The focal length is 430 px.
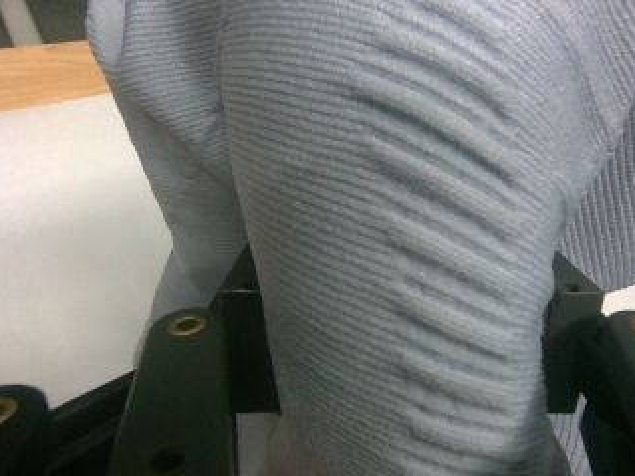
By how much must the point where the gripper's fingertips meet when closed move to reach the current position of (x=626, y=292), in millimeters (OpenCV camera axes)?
(198, 31, 172)

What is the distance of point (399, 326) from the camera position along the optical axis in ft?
0.200

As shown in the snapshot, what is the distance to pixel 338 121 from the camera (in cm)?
6.1

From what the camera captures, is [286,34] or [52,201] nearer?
[286,34]

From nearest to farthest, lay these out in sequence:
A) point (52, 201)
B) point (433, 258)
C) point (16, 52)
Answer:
point (433, 258)
point (52, 201)
point (16, 52)

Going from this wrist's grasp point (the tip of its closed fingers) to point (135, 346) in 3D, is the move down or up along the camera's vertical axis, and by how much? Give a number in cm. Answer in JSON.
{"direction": "down", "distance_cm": 4.3}

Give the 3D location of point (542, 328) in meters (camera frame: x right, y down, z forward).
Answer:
(0.040, 0.016, 0.072)

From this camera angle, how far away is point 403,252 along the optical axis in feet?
0.197

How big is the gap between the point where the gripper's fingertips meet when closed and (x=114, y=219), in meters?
0.188

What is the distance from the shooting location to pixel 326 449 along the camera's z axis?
0.229ft

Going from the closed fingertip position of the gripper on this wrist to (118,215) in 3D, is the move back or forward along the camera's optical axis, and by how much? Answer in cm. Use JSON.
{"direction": "forward", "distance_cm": 13.5}

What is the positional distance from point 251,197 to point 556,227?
1.99 inches

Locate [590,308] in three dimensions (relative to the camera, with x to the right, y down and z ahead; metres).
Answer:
(0.049, 0.013, 0.073)

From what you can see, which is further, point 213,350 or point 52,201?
point 52,201

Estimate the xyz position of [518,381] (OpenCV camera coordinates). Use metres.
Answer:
(0.031, 0.022, 0.064)

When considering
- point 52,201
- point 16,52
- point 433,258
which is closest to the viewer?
point 433,258

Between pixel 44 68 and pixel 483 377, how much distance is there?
387 mm

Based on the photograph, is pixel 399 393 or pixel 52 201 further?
pixel 52 201

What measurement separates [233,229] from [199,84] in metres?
0.034

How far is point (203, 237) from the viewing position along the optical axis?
4.29 inches

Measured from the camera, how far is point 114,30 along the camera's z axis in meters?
0.087

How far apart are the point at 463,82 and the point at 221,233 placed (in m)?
0.069

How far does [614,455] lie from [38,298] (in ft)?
0.762

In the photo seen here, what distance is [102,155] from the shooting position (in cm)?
27.1

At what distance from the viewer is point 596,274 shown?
104 millimetres

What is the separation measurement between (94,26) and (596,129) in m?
0.097

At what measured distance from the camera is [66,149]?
269 millimetres
